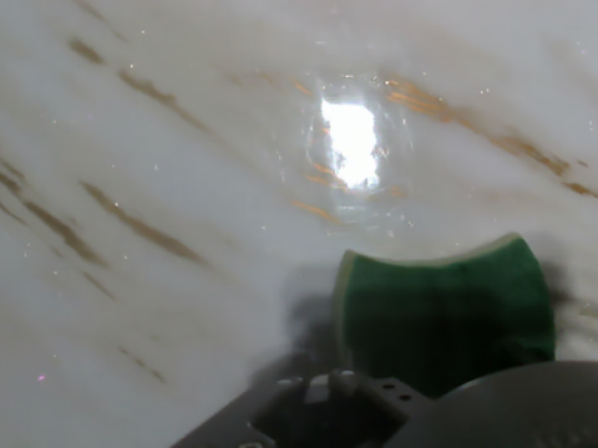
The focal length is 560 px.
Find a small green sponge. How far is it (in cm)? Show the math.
Location: (445, 321)
Opposite edges: (336, 330), (549, 307)
Size in pixels = √((549 - 336)² + (330 - 307)²) = 214 px
Physical size ≈ 10.6 cm
Distance from the camera = focal length × physical size / size in pixels = 560 × 10.6 / 214 = 27.7 cm
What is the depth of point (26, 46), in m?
0.284
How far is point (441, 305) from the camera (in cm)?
26.9
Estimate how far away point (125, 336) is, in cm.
28.6
